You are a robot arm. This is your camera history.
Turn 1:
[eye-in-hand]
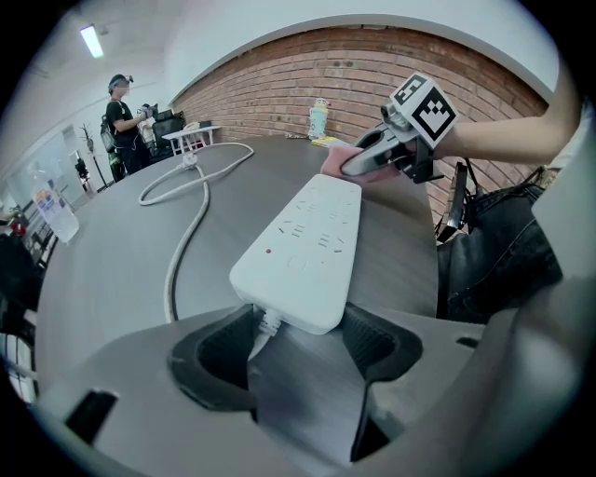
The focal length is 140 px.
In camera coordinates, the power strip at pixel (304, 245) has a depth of 4.7 in.
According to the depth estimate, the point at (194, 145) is 51.1 in from the camera.
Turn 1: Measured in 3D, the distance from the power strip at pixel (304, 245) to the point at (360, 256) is 3.0 in.
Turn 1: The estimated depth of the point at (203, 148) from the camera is 17.9 in.
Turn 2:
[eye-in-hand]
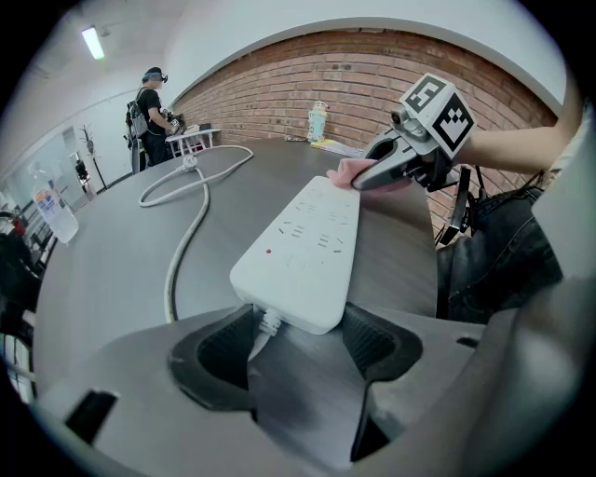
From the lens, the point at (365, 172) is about 7.4 in away.
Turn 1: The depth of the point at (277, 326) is 3.3 in.
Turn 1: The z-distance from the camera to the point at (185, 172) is 11.1 in.
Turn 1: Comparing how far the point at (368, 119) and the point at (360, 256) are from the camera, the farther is the point at (368, 119).
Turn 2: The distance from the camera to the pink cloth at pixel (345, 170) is 7.4 in.
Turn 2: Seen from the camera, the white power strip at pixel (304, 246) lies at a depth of 4.7 in.
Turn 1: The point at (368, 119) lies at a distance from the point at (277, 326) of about 34.6 in.
